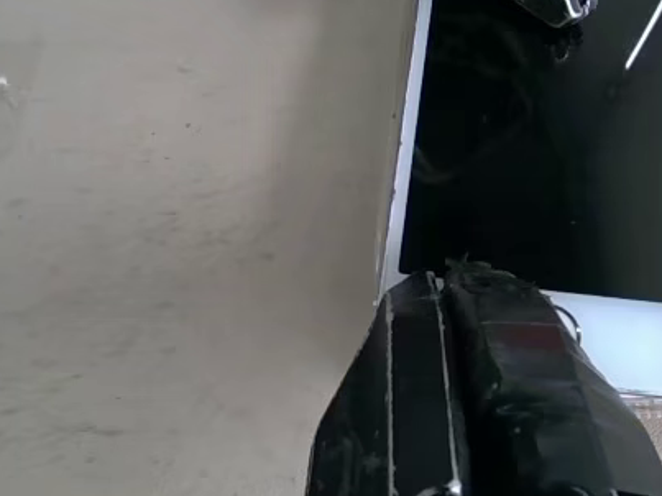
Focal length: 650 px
Question: Between the point at (575, 403) and the point at (127, 404), which is at greater depth?
Answer: the point at (127, 404)

Question: Distance of the point at (432, 10) from the lens?
Answer: 12.9 cm

Question: Which one is closer up, the point at (194, 17) or the point at (505, 71)?
Answer: the point at (505, 71)

Question: From this vantage point, how far off is the point at (579, 23)?
Answer: 12.3 cm

Question: Is the point at (353, 71) more distant from the camera than 30 cm?
Answer: no

Question: need distance the point at (579, 23) to the point at (432, 10)
Answer: 2.9 cm

